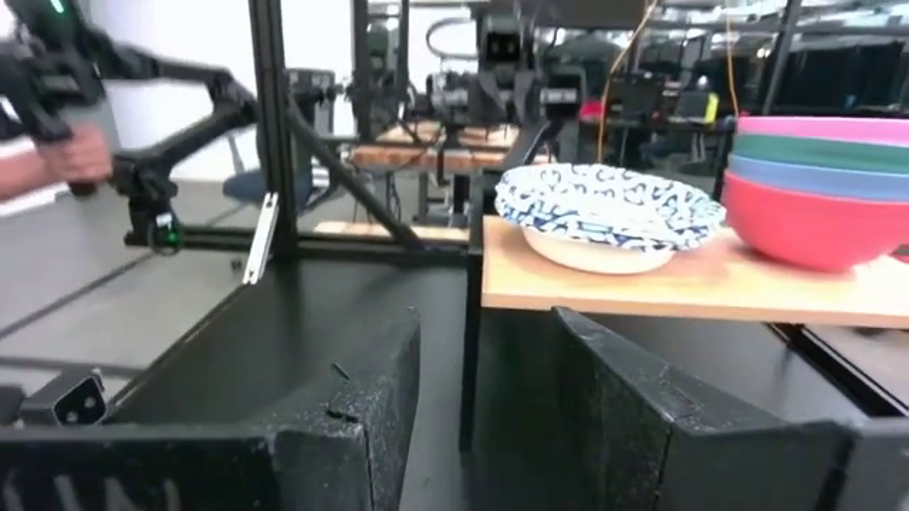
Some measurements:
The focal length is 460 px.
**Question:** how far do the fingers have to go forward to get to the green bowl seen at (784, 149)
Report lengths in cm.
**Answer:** 29.3 cm more.

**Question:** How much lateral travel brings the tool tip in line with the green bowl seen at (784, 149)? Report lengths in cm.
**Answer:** Best guess: 26.6 cm to the right.

